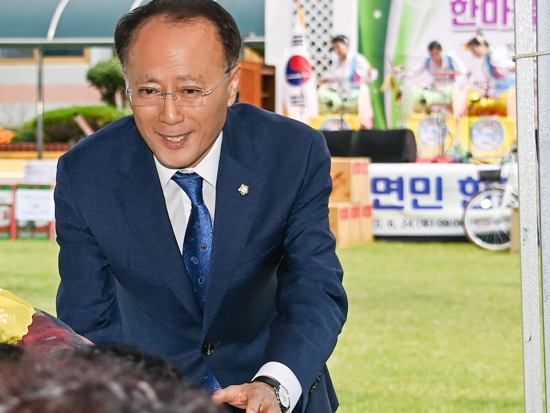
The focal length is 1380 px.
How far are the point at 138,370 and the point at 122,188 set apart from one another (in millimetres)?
1730

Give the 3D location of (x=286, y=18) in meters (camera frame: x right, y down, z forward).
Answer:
(0.16, -2.62, 19.33)

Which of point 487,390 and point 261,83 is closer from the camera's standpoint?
point 487,390

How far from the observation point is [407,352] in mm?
8654

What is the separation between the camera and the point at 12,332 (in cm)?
242

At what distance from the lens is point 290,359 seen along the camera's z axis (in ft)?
8.39

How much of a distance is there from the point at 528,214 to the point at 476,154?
1601 centimetres

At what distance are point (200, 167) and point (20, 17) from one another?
71.1ft

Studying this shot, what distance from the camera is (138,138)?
2.95 meters

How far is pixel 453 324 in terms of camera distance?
9.67 metres

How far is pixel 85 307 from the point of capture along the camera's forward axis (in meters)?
2.91

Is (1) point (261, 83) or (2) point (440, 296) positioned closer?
(2) point (440, 296)

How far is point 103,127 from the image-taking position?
113 inches

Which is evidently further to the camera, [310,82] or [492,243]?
[310,82]

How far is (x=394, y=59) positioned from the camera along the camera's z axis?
20.3 meters

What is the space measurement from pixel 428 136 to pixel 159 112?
17294 millimetres

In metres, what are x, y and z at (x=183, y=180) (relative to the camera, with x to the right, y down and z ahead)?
(-0.19, -0.06, 2.92)

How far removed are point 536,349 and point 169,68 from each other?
3.74ft

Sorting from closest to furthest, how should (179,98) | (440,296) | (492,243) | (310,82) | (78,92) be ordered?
(179,98), (440,296), (492,243), (310,82), (78,92)

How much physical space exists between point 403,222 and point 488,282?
350 cm

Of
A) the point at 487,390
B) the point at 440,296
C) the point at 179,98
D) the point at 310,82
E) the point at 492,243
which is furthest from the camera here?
the point at 310,82

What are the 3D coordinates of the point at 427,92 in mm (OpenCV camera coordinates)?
(2193, -1647, 20150)

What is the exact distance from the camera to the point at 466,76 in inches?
776
